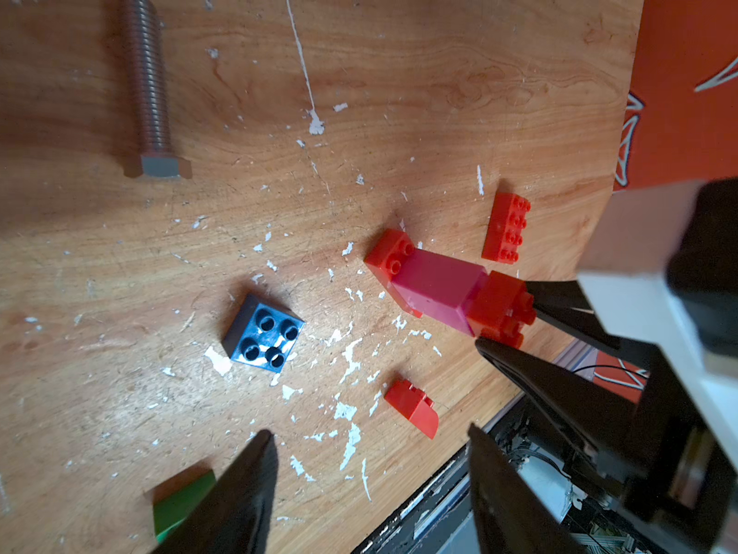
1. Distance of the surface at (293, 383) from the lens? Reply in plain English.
The distance between the camera and the surface at (293, 383) comes out to 8.4 inches.
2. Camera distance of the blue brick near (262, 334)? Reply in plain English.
From the viewpoint of this photo, the blue brick near (262, 334) is 6.7 inches away.
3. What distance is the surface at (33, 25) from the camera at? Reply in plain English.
The distance between the lens and the surface at (33, 25) is 4.3 inches.
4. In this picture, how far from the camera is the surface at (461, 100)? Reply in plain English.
The z-distance from the camera to the surface at (461, 100) is 9.9 inches.
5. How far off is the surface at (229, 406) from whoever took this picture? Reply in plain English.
Looking through the camera, the surface at (229, 406) is about 7.4 inches away.
